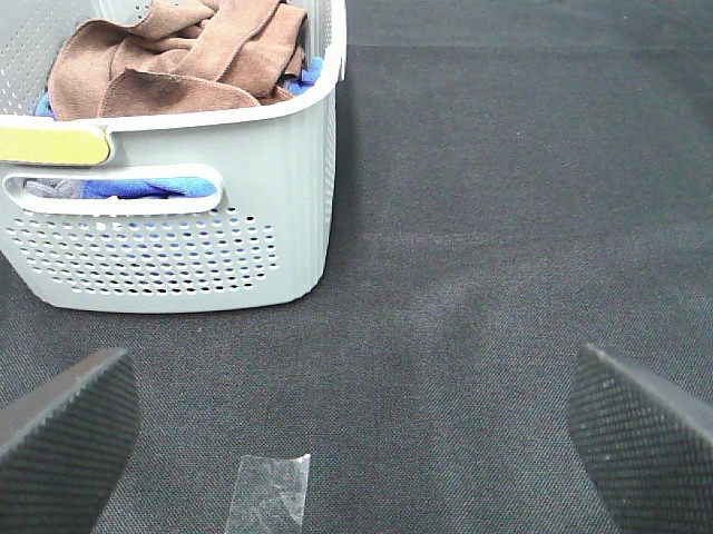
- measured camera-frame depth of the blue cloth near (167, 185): 0.337 m
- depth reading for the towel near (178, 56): 0.492 m
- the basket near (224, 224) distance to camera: 0.347 m
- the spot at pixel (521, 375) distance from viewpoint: 0.399 m
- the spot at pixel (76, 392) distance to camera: 0.095 m
